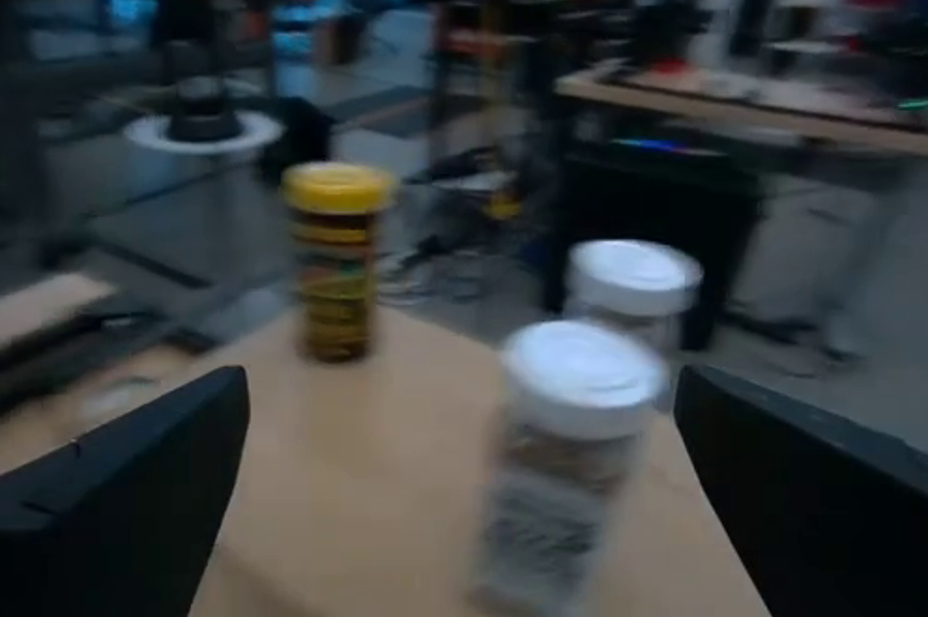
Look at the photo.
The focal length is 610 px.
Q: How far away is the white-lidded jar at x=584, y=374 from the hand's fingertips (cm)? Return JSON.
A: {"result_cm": 9.7}
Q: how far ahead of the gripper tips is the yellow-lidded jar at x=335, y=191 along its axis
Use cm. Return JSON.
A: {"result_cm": 19.9}
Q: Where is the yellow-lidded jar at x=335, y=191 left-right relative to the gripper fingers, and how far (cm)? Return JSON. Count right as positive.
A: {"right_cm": -4.4}
